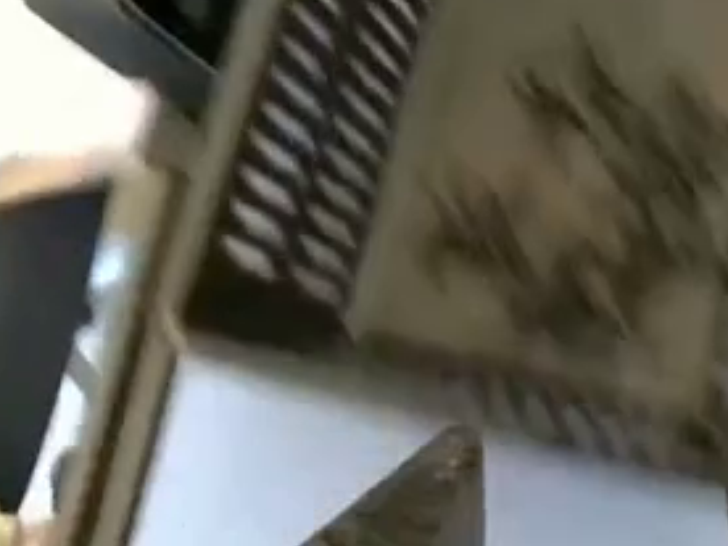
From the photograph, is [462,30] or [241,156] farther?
[462,30]

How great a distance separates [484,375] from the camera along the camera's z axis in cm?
18.8

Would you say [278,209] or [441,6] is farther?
[441,6]

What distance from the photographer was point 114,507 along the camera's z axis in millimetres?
216

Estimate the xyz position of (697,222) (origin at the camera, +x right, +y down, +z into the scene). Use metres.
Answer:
(0.073, -0.011, 0.180)

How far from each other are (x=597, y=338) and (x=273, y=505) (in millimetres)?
85

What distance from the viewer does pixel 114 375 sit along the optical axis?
220mm

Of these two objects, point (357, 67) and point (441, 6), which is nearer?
point (357, 67)

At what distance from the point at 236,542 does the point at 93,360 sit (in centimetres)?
5.8

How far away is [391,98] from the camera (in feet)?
0.67

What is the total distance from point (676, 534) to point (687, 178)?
0.256ft

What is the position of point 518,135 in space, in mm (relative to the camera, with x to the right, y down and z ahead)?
(36, -32, 199)

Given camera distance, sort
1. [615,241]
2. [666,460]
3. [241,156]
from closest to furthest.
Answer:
[666,460], [241,156], [615,241]

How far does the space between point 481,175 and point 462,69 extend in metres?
0.03

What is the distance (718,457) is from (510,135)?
0.10 metres

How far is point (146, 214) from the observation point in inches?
8.97

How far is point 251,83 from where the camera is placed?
16.6 cm

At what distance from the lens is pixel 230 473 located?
0.21m

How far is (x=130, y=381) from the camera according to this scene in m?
0.22

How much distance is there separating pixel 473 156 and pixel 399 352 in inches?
1.92

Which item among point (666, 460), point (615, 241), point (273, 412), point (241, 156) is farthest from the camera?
point (273, 412)

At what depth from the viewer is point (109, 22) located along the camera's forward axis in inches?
7.40

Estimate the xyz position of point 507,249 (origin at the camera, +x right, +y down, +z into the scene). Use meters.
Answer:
(0.033, -0.005, 0.194)
